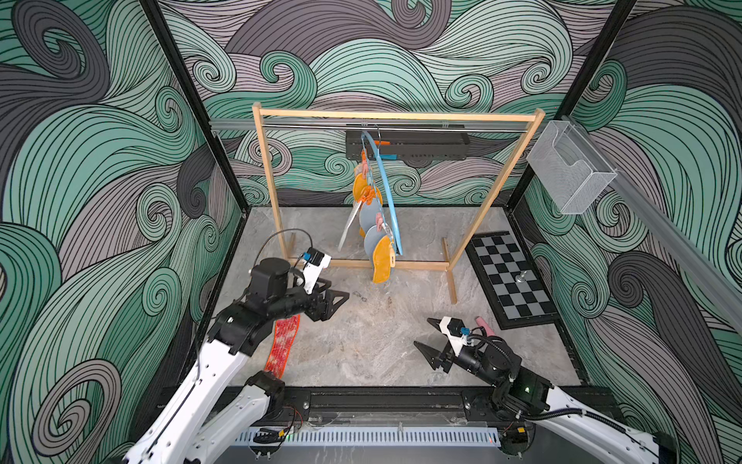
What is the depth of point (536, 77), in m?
0.868
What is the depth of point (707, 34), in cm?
56.2
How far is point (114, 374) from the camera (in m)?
0.628
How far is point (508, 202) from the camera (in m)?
1.257
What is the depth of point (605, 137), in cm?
79.3
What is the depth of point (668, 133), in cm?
62.8
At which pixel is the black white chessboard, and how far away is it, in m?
(514, 293), 0.925 m
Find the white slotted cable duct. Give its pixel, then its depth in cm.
(295, 436), 71.1 cm
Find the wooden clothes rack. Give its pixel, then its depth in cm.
(448, 263), 99.1 cm
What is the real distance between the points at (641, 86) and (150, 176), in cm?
126.3
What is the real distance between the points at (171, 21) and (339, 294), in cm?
85.0
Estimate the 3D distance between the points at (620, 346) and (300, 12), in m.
1.235
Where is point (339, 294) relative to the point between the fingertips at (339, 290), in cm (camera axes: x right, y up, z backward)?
0.6, 0.1, 5.5
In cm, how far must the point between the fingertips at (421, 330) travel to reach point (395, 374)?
17.2
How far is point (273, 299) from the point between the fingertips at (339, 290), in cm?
18.0
